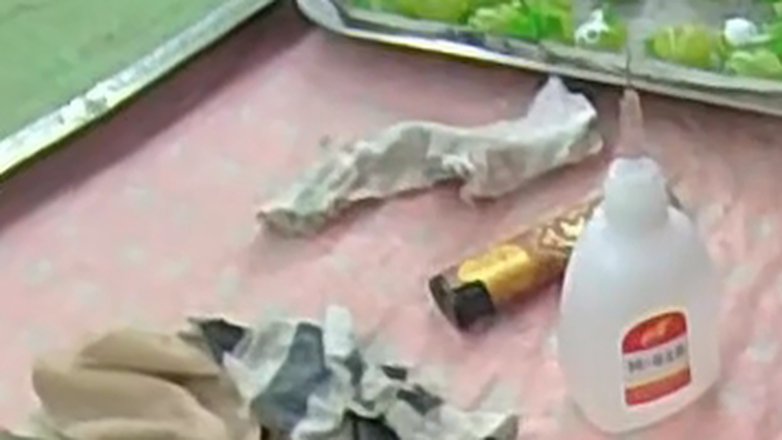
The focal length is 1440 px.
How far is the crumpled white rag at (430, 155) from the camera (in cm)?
46.4
